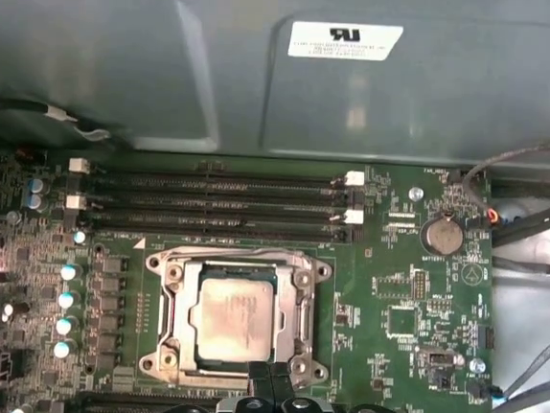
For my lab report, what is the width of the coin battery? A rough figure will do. I'd say 1 inch.
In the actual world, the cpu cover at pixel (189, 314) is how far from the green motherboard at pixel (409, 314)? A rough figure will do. 5 inches
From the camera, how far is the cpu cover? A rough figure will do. I'd say 8 inches.
